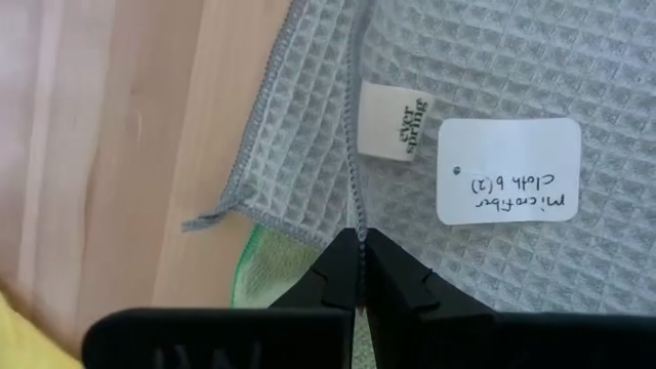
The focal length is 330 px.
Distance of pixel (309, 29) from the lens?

126 millimeters

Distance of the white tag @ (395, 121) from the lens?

117 millimeters

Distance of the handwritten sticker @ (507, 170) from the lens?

110 millimeters

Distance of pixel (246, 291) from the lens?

146 millimeters

